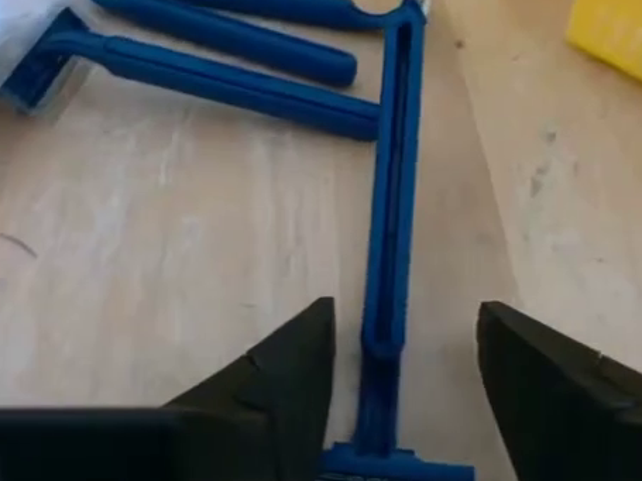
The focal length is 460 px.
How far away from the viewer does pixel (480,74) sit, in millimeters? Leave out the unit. 156
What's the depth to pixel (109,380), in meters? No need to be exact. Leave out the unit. 0.11
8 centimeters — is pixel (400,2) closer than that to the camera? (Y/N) N
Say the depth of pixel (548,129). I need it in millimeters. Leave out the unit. 144
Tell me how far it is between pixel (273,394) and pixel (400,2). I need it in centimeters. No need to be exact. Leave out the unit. 17
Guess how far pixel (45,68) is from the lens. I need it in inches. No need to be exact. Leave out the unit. 6
